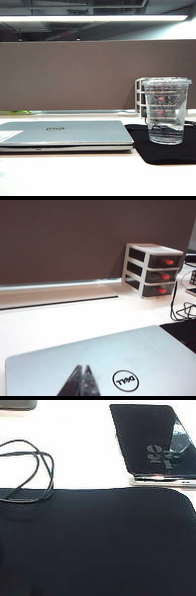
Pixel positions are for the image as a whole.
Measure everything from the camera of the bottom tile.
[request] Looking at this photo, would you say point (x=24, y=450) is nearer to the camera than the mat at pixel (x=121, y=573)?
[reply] No
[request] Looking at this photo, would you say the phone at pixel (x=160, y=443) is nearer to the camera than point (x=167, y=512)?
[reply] No
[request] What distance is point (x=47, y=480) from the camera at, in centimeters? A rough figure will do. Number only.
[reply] 41
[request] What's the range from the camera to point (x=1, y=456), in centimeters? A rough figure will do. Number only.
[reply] 44
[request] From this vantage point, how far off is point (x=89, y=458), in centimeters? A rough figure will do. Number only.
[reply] 45
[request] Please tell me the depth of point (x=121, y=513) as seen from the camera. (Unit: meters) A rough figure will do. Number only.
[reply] 0.37
